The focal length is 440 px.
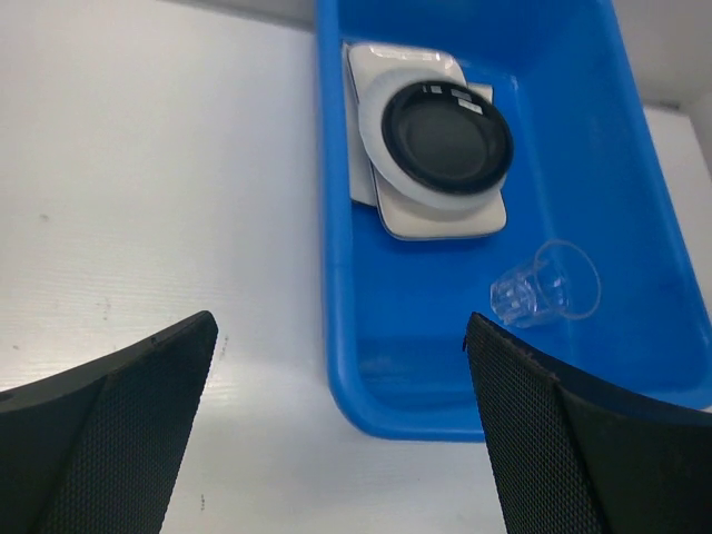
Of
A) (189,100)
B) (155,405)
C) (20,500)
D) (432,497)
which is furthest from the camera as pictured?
(189,100)

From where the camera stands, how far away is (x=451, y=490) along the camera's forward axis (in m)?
0.429

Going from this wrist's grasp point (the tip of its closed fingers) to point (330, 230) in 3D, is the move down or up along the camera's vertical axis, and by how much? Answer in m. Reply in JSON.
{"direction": "up", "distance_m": 0.046}

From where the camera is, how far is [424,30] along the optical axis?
559 mm

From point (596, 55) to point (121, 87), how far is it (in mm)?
543

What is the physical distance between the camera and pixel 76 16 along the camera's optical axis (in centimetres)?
45.7

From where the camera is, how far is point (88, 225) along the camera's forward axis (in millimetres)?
398

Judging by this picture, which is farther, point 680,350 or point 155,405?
point 680,350

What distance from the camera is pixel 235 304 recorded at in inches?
16.44

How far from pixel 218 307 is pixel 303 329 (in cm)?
8.3

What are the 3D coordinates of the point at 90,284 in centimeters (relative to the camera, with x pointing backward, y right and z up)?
(-38.3, -23.5, -1.2)

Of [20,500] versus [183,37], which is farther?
[183,37]

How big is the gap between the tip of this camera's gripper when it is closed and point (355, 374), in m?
0.147

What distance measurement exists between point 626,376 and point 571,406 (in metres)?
0.463

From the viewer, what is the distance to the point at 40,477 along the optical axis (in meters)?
0.067

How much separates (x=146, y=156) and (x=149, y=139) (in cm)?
2.0

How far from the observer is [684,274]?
0.421m

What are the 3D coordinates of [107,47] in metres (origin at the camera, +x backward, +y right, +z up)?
(-0.458, -0.263, 0.237)

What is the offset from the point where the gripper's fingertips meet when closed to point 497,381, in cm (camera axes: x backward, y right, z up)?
(3.5, 4.3, -1.2)

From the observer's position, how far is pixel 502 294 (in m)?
0.501

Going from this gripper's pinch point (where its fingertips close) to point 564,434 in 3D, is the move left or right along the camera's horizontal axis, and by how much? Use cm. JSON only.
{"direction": "right", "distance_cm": 4.4}

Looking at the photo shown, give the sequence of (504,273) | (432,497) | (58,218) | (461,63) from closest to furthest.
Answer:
(58,218), (432,497), (504,273), (461,63)

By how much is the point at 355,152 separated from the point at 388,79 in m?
0.090

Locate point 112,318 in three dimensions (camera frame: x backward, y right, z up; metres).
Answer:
(-0.381, -0.213, -0.042)

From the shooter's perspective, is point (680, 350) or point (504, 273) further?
point (504, 273)

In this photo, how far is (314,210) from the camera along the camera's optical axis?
473mm

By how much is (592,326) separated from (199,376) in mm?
495
